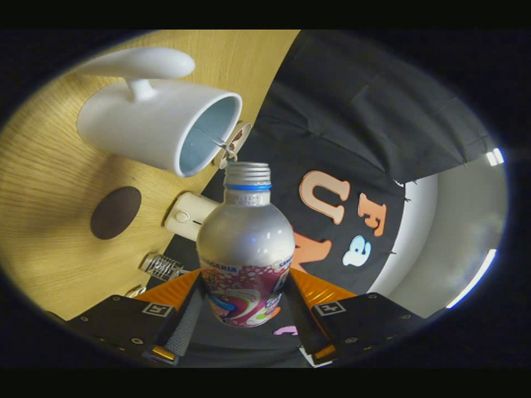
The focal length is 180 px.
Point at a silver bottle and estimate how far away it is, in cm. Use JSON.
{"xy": [246, 242], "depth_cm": 9.6}
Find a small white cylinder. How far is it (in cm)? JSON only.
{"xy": [188, 216], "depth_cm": 39.2}
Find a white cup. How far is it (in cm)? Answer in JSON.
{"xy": [156, 125], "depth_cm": 7.5}
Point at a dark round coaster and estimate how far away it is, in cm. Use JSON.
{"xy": [115, 213], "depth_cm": 20.5}
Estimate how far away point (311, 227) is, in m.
0.680
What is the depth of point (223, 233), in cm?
10.0
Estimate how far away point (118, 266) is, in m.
0.272
